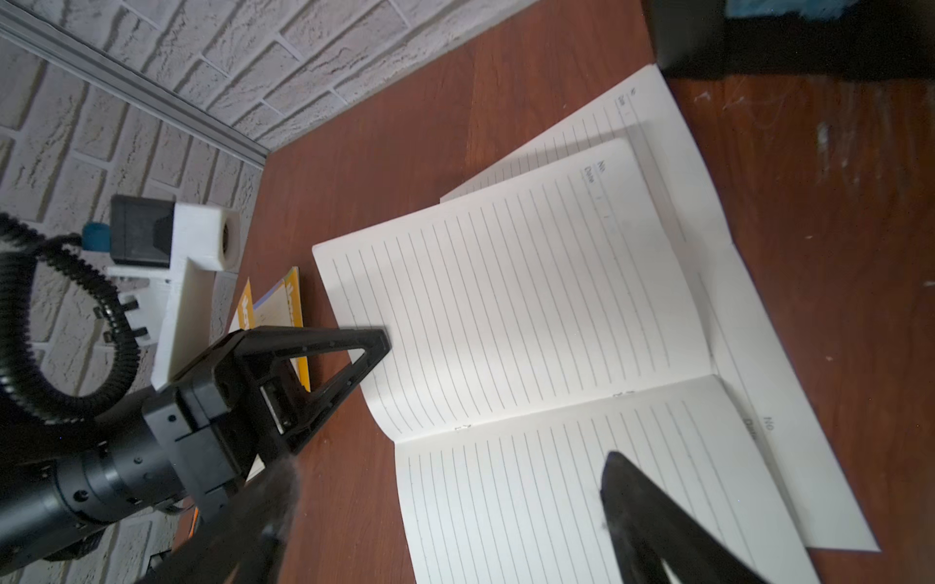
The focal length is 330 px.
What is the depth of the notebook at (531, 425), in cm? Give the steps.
Physical size ≈ 23.2 cm
Edge pixels: (397, 474), (711, 361)
Size in pixels = √((711 − 397)² + (474 − 361)²) = 334 px
Depth = focal length × physical size / size in pixels = 330 × 23.2 / 334 = 22.9 cm
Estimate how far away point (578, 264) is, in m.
0.201
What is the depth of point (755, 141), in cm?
19.0
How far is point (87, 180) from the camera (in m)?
0.507
